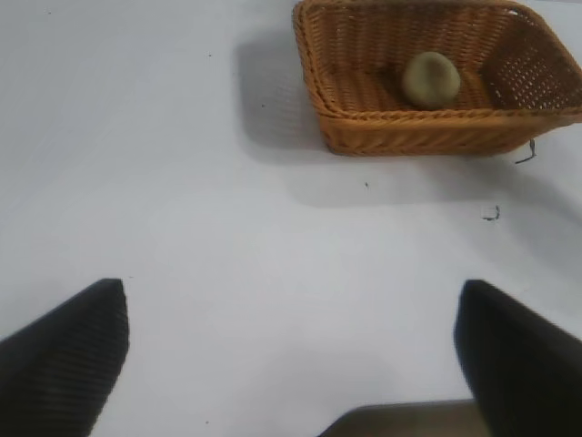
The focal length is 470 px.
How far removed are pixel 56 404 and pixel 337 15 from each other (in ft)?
1.469

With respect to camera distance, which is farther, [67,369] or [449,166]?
[449,166]

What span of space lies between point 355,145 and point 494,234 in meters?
0.145

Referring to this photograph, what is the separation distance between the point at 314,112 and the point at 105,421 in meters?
0.322

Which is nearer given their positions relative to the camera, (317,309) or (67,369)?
(67,369)

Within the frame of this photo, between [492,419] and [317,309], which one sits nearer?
[492,419]

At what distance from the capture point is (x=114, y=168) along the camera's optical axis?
0.405 meters

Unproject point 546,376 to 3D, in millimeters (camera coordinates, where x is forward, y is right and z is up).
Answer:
(85, 45, -31)

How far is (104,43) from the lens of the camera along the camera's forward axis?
500mm

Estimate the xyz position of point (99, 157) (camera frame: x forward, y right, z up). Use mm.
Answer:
(410, -171, 42)

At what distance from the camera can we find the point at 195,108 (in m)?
0.459

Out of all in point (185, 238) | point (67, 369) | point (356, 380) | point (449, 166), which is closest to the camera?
point (67, 369)

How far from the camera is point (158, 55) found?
49.9cm

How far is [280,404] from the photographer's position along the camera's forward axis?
1.012ft

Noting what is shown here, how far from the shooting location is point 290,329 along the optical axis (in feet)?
1.113

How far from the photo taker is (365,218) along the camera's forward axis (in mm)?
406

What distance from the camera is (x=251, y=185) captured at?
0.413 m

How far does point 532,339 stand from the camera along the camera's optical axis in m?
0.091

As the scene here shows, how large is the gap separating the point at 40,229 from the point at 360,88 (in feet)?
1.080

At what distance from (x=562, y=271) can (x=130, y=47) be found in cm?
46.9

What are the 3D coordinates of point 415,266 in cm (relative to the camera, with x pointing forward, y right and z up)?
(38.4, 9.7, -4.9)

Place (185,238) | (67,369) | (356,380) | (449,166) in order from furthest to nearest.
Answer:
(449,166) → (185,238) → (356,380) → (67,369)

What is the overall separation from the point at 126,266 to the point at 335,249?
0.162m
